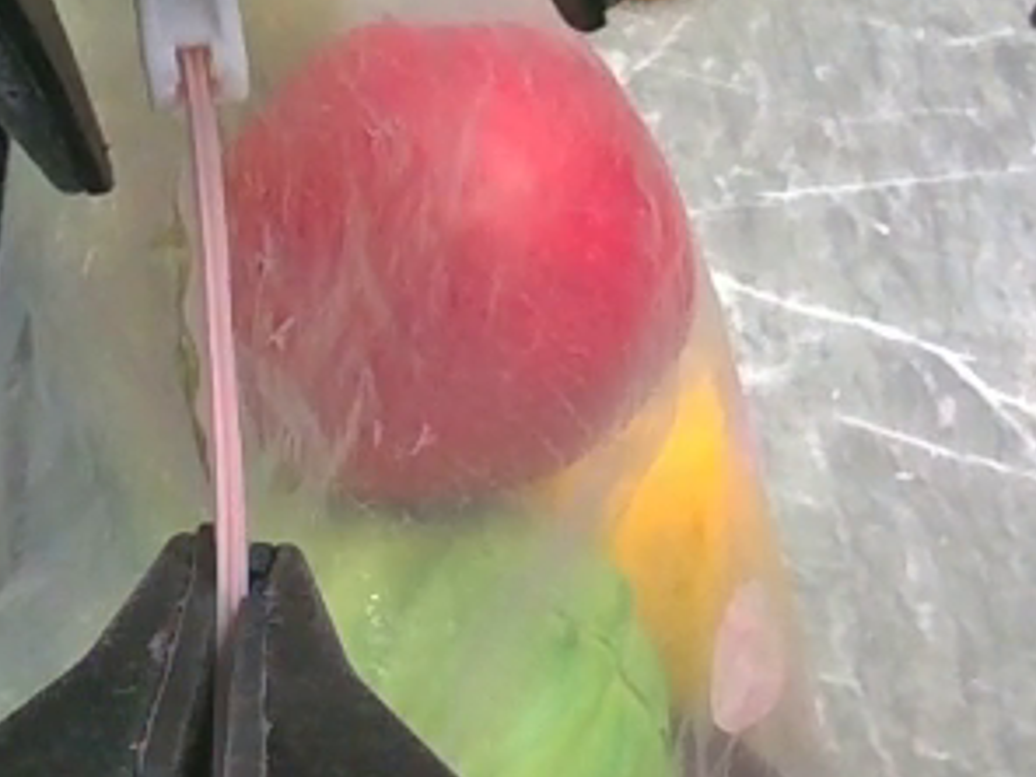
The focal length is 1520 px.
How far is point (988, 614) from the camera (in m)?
0.405
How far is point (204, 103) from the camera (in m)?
0.138
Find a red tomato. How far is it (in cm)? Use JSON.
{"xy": [467, 278], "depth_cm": 21.0}
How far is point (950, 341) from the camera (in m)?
0.435
